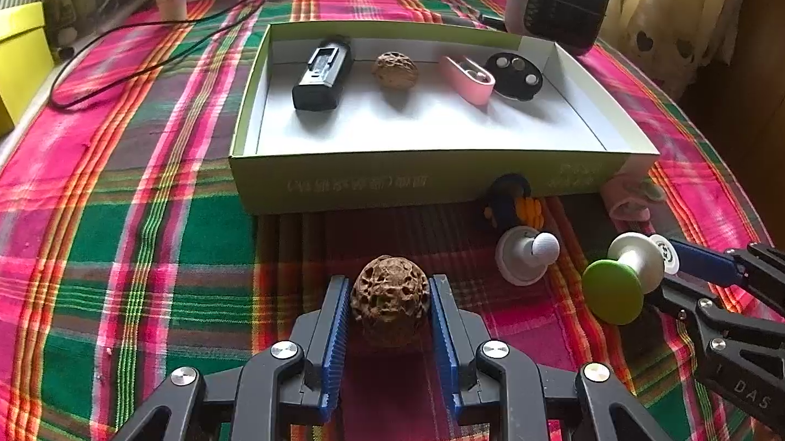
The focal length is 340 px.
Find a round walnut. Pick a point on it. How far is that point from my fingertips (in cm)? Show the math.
Where the fingertips would meet: pixel (387, 287), depth ≈ 13.1 cm
Round walnut: pixel (389, 292), depth ≈ 10.3 cm
Forward = object depth - fingertip depth = 10.3 - 13.1 = -2.8 cm
Right of the fingertips ≈ 0.1 cm
Down from the fingertips ≈ -0.5 cm
Straight-line distance = √(forward² + right² + down²) = √((-2.8)² + 0.1² + (-0.5)²) = 2.8 cm
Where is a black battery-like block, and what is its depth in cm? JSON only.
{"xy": [319, 87], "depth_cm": 18.6}
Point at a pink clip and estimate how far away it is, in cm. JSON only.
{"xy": [468, 78], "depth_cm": 21.4}
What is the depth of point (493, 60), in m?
0.237
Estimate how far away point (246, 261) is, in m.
0.133
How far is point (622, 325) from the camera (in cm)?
12.8
